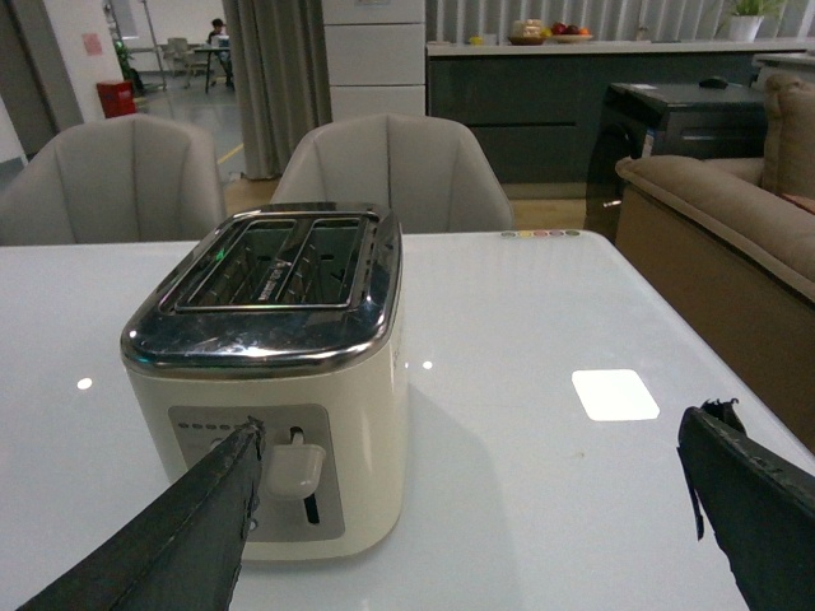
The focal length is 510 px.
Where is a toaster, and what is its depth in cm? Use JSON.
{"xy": [274, 369], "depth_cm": 24.7}
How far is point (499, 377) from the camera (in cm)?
53.7
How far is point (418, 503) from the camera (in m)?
0.400
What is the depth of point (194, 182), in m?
0.989
